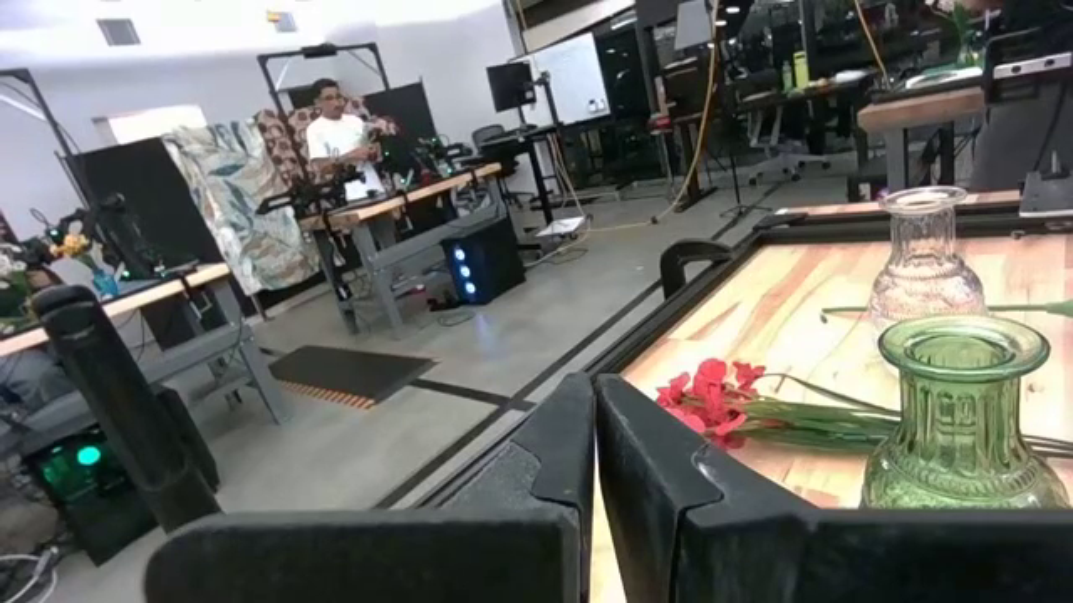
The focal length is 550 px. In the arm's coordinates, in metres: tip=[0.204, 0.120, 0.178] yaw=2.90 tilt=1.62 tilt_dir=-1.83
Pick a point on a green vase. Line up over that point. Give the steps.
Green vase: at (964, 421)
Spot straight below the gripper: below the image
Offset right in the image ~ 0.131 m
Offset up in the image ~ 0.076 m
Image right, in the arm's axes = (cos(yaw), sin(yaw)) = (cos(2.90), sin(2.90)) = (-0.971, 0.239)
Image up, in the arm's axes = (-sin(yaw), cos(yaw)) = (-0.239, -0.971)
Move = offset right * image right + offset up * image up = 0.131 * (-0.971, 0.239) + 0.076 * (-0.239, -0.971) = (-0.145, -0.042) m
Goal = tip + move = (0.204, 0.120) + (-0.145, -0.042) = (0.059, 0.078) m
Length of the move = sqrt((-0.145)**2 + (-0.042)**2) = 0.151 m
Lined up before moving (within 0.02 m)? 0.151 >= 0.02, so no
